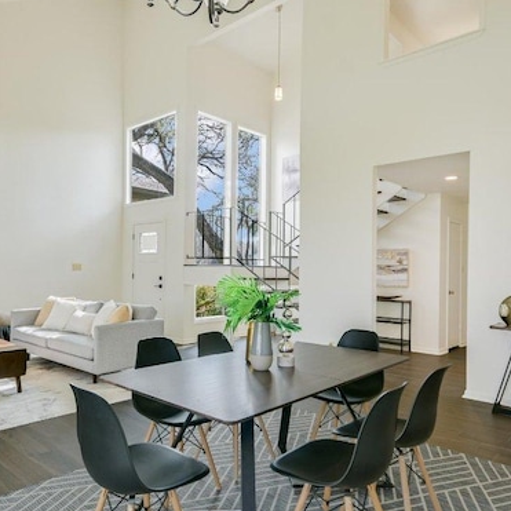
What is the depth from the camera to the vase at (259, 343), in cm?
255.1
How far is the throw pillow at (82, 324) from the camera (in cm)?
590.6
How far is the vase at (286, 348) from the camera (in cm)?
266.6
